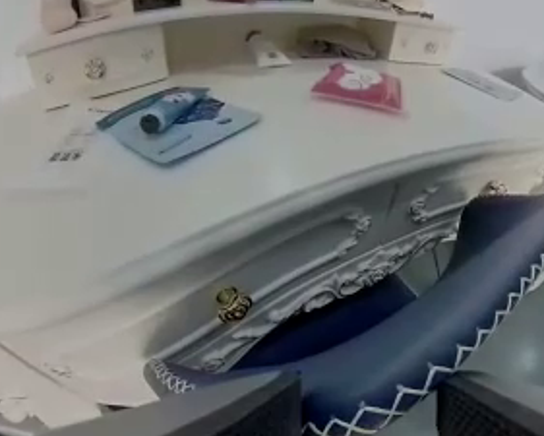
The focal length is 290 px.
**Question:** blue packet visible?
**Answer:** Yes

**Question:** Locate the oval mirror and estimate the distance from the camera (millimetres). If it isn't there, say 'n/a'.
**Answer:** n/a

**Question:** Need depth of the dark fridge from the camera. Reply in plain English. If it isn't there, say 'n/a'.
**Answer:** n/a

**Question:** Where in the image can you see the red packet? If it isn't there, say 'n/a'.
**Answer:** (359, 84)

